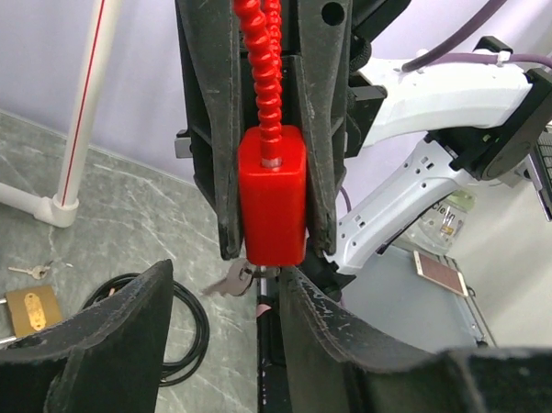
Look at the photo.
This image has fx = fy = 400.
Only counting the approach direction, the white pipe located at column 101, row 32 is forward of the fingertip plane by 29.3 cm.
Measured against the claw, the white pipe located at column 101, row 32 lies left.
